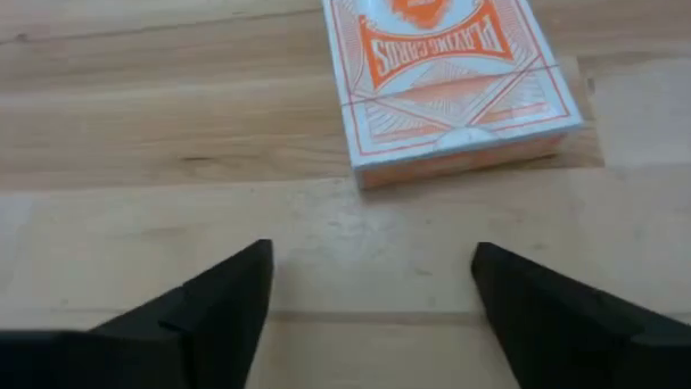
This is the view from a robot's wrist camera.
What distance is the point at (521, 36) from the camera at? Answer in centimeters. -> 11.7
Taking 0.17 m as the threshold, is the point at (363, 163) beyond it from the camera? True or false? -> false
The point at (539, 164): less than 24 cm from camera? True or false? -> true
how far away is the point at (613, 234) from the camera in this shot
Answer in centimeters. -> 10.9
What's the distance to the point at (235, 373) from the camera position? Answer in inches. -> 3.1
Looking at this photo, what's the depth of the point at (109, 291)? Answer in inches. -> 4.7
